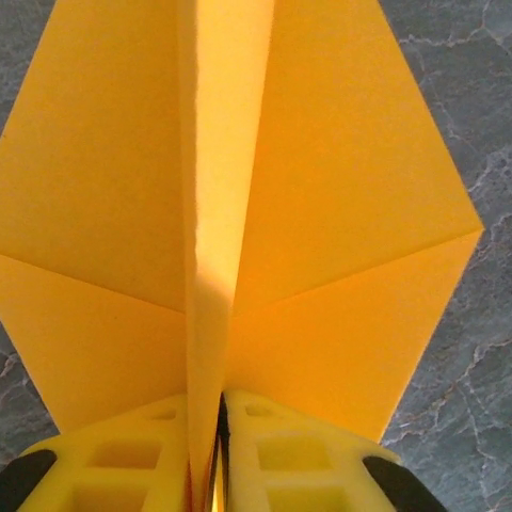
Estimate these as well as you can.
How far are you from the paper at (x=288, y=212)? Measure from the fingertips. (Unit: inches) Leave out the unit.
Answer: 1.9
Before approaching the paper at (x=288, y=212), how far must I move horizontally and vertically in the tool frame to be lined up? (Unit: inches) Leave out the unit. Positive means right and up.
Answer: 0.6, 1.7
